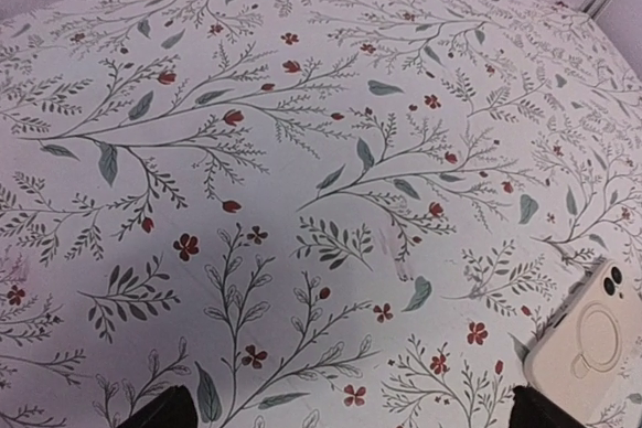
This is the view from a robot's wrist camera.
Does the phone at pixel [571, 365] appear on the left or right relative to the tool tip?
A) left
B) right
B)

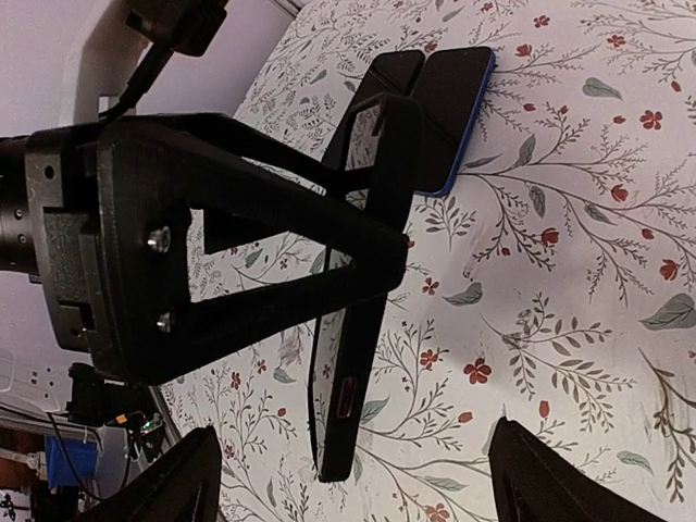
Does the phone at pixel [450, 86] appear on the left or right relative to the tool tip?
A) right
B) left
A)

